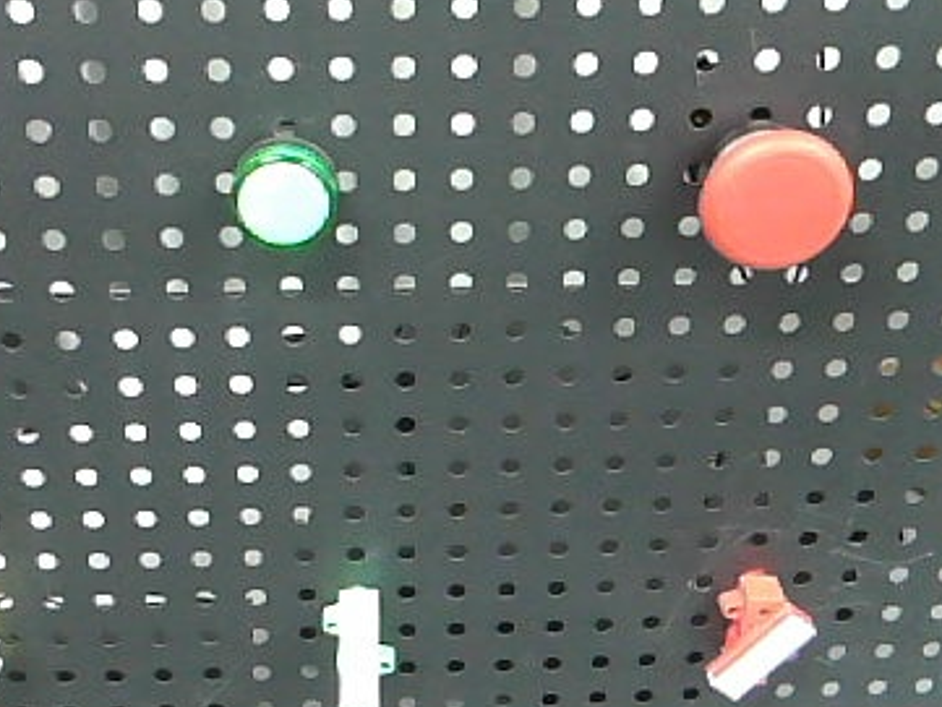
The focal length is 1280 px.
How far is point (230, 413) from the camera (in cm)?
37.4
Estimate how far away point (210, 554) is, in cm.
39.7
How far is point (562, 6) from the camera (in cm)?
32.6
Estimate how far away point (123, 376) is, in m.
0.368
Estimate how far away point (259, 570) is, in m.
0.402
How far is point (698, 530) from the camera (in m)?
0.403
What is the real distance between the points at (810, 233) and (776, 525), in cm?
11.5
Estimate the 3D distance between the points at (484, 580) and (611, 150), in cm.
14.8
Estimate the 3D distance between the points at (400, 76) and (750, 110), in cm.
9.3
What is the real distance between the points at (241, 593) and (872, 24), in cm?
25.0
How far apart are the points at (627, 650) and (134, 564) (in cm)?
16.3
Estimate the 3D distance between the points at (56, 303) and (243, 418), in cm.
6.3
